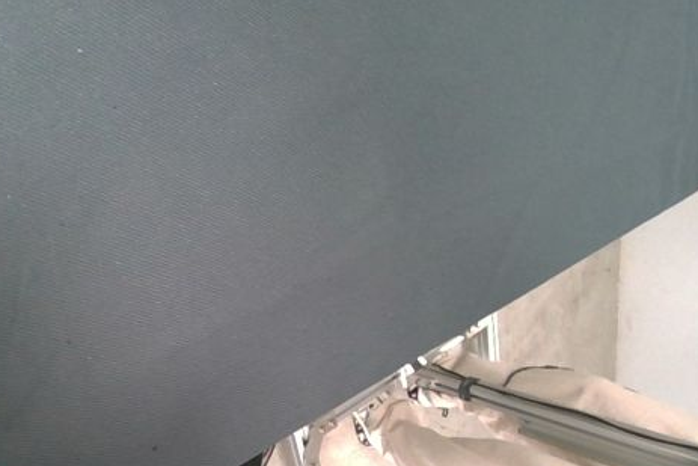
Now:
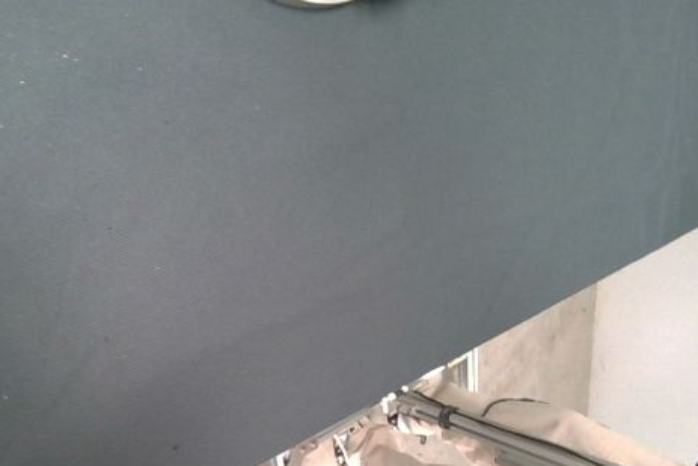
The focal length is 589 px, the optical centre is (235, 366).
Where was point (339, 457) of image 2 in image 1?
[360, 434]
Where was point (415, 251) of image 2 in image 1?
[403, 225]
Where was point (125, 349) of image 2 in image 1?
[91, 350]
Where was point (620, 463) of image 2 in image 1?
[648, 428]
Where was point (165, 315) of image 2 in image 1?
[131, 312]
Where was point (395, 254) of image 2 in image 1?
[381, 230]
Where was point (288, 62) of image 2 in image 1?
[247, 32]
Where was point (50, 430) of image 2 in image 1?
[16, 440]
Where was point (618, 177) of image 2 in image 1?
[626, 130]
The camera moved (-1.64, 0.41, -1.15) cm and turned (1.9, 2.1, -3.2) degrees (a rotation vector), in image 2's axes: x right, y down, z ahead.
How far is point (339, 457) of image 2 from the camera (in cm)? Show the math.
Same point in image 1: (360, 434)
Lens distortion: small
Without the rotation = (360, 434) rotated by (-1.9, -2.1, 3.2) degrees = (334, 460)
Shift in x = 334 − 339 = -5 px, too small to triangulate
Depth ≈ 156.0 cm
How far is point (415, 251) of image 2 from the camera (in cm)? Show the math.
Same point in image 1: (403, 225)
Lens distortion: small
Without the rotation = (403, 225) rotated by (-1.9, -2.1, 3.2) degrees = (386, 256)
Shift in x = 386 − 415 = -29 px
Pixels from centre = 386 − 235 = 151 px
Depth = (focal length × move right − pixels from centre × move ahead) / shift = (589 × (-1.64) − 151 × (-1.15)) / (-29) = (-965.96 − (-173.65)) / (-29) = -792.31 / (-29) = 27.3 cm
